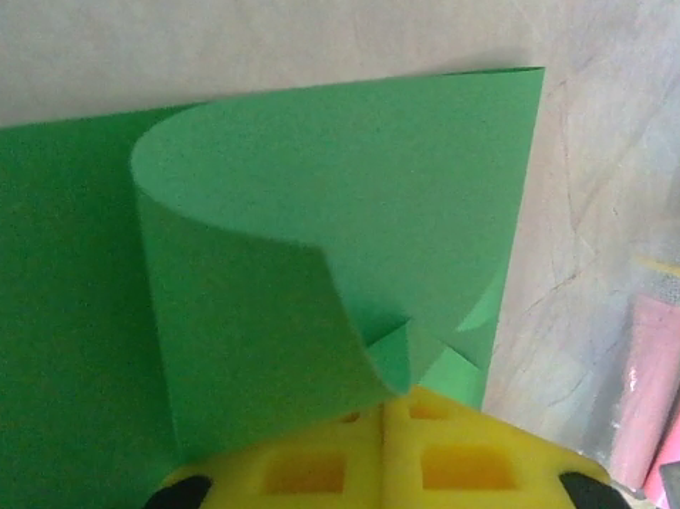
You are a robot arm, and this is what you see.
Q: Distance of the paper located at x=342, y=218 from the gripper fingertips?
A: 1.6 inches
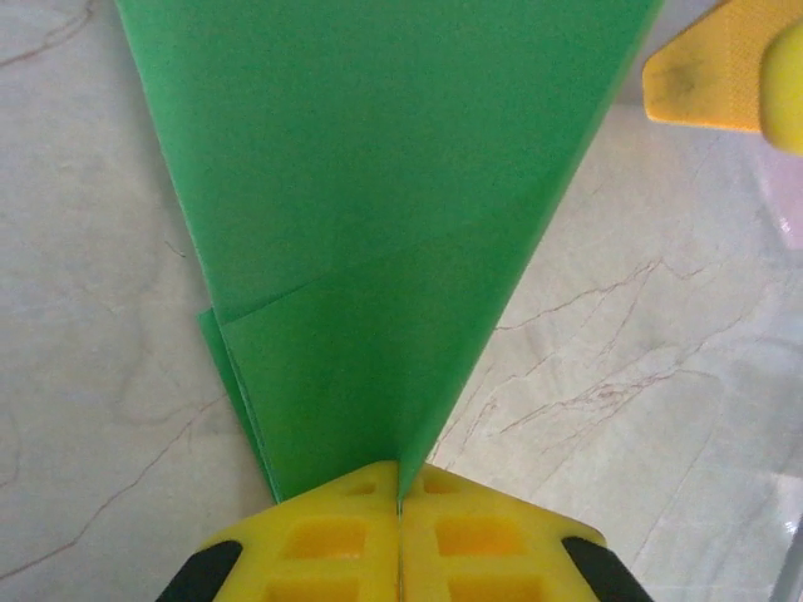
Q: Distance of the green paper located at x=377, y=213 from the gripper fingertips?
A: 2.1 inches
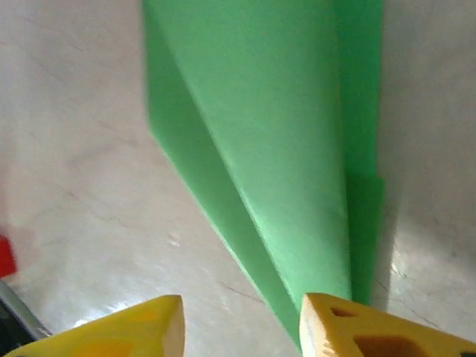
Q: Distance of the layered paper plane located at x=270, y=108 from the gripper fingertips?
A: 2.6 inches
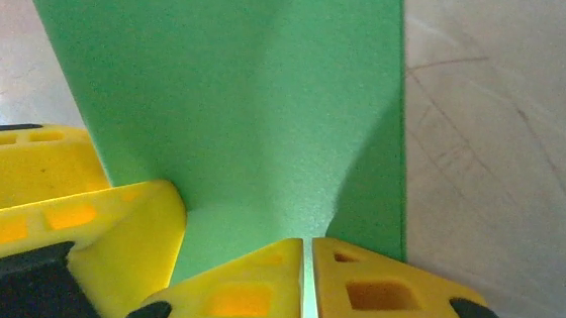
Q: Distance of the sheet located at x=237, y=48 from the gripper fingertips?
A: 2.0 inches
